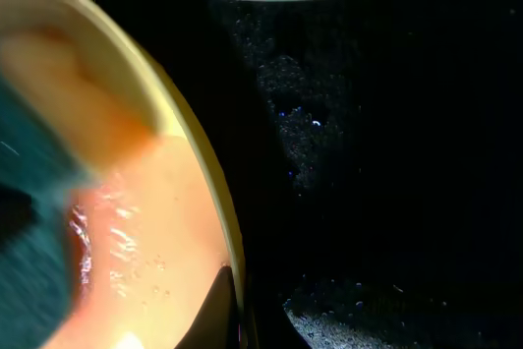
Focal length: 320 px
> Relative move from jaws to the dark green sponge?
To bring the fingertips to the dark green sponge, the gripper must move 93 mm left, 31 mm down and 26 mm forward.
